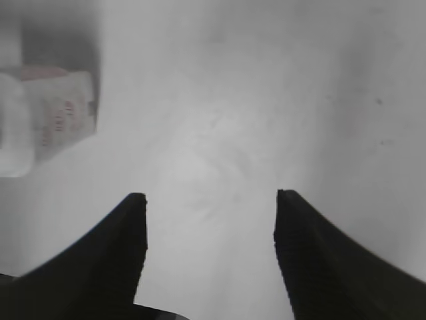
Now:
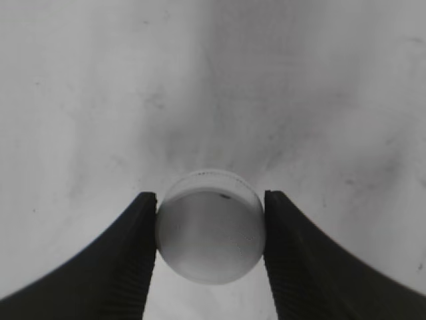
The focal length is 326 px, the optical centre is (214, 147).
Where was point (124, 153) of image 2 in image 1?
[226, 84]
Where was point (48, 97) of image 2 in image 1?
[190, 49]
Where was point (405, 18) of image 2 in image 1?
[395, 21]
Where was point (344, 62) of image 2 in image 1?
[356, 44]
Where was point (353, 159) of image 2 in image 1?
[353, 99]
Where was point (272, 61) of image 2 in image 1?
[316, 39]
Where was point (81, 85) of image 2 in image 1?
[209, 44]
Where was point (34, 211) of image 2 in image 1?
[174, 111]
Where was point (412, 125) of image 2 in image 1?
[390, 83]
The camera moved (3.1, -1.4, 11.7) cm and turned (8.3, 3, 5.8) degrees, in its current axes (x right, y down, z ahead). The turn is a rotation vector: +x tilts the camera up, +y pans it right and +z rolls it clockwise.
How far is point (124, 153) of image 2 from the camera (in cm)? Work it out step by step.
Match in image 1: (226, 84)
Lens distortion: small
With the camera's turn undone = (226, 84) rotated by (-8.3, -3, -5.8) degrees = (205, 132)
Shift in x = 205 − 124 = 81 px
Pixels from centre = 205 − 214 = -9 px
Depth = (focal length × move right − pixels from centre × move ahead) ÷ shift = (326 × 3.1 − (-9) × 11.7) ÷ 81 = (1010.6 − (-105.3)) ÷ 81 = 1115.9 ÷ 81 = 13.8 cm
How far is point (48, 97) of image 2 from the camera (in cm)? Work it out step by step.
Match in image 1: (190, 49)
Lens distortion: small
With the camera's turn undone = (190, 49) rotated by (-8.3, -3, -5.8) degrees = (167, 102)
Shift in x = 167 − 48 = 119 px
Pixels from centre = 167 − 214 = -47 px
Depth = (focal length × move right − pixels from centre × move ahead) ÷ shift = (326 × 3.1 − (-47) × 11.7) ÷ 119 = (1010.6 − (-549.9)) ÷ 119 = 1560.5 ÷ 119 = 13.1 cm
